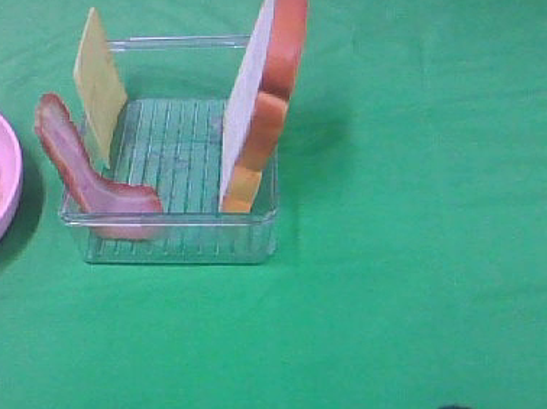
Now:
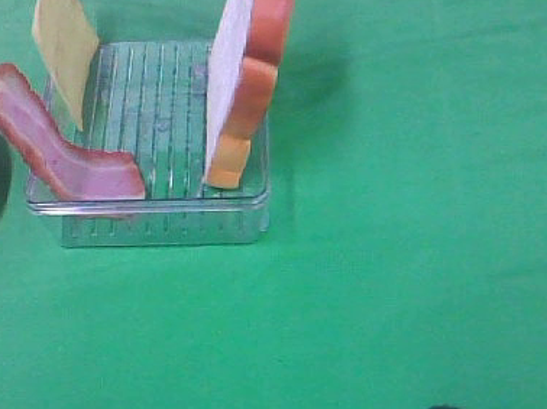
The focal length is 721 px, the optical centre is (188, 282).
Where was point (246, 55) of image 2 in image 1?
[261, 90]
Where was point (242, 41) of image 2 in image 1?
[257, 79]
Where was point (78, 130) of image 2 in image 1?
[106, 167]
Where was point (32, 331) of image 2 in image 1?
[54, 333]
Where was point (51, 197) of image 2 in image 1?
[81, 213]
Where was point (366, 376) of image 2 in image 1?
[363, 379]
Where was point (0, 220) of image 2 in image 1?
[30, 239]
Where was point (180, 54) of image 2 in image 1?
[198, 109]
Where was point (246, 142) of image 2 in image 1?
[258, 173]
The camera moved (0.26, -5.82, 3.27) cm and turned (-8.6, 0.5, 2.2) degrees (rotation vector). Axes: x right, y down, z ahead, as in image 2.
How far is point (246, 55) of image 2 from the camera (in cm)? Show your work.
Same point in image 1: (261, 90)
Lens distortion: small
With the camera's turn undone = (261, 90) rotated by (8.6, -0.5, -2.2) degrees = (248, -34)
Parallax in y = -34 - 55 = -89 px
Pixels from centre = -34 - 282 = -316 px
Depth = (focal length * move down - pixels from centre * move ahead) / parallax = (721 * (-5.82) - (-316) * 3.27) / (-89) = (-4196.22 - (-1033.32)) / (-89) = -3162.9 / (-89) = 35.5 cm
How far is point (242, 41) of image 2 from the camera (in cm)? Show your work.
Same point in image 1: (257, 79)
Lens distortion: small
With the camera's turn undone = (257, 79) rotated by (8.6, -0.5, -2.2) degrees = (244, -46)
Parallax in y = -46 - 41 = -87 px
Pixels from centre = -46 - 282 = -328 px
Depth = (focal length * move down - pixels from centre * move ahead) / parallax = (721 * (-5.82) - (-328) * 3.27) / (-87) = (-4196.22 - (-1072.56)) / (-87) = -3123.66 / (-87) = 35.9 cm
